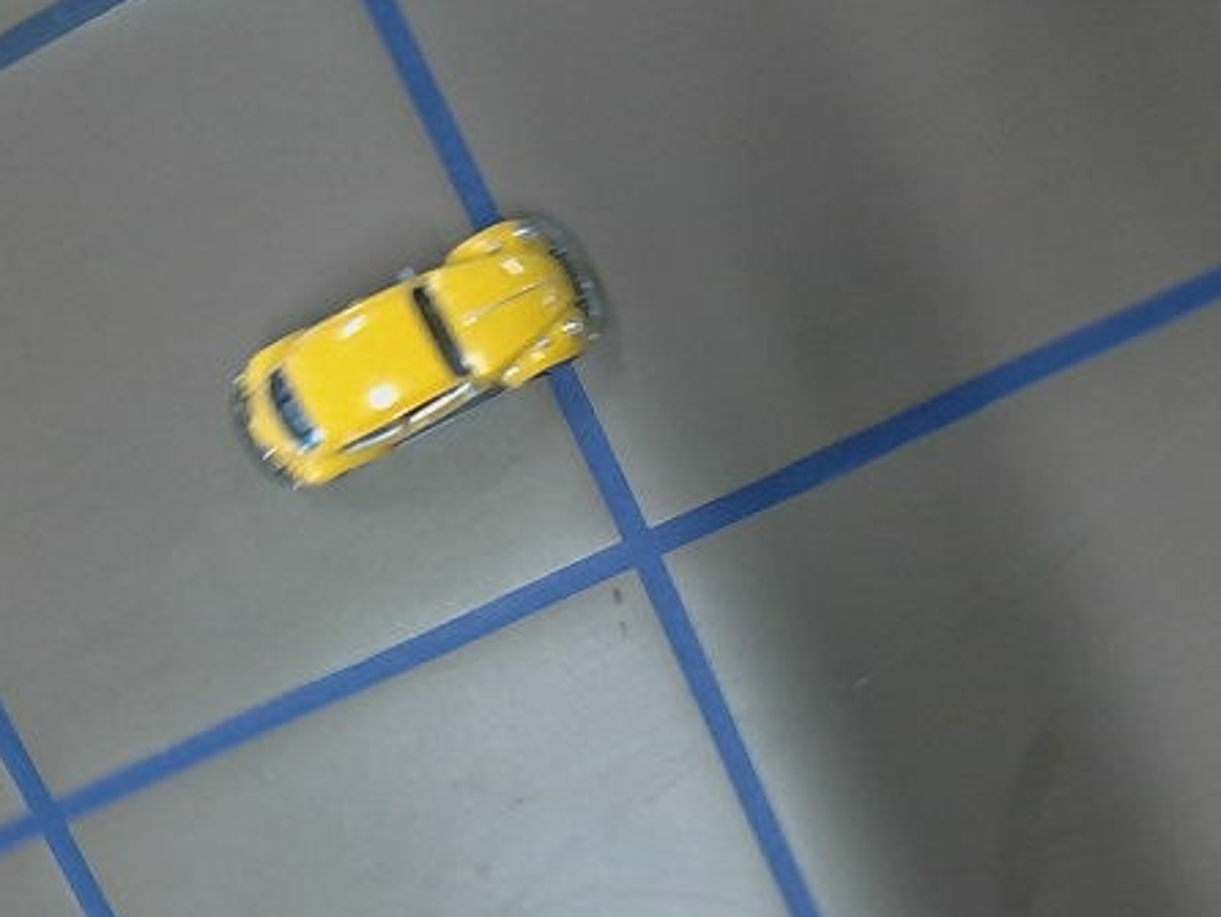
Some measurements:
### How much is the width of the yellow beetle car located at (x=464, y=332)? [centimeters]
4.4 centimeters, roughly.

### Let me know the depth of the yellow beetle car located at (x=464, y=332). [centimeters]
Depth: 40.1 centimeters.

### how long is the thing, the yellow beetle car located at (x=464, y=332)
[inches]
4.9 inches end to end.

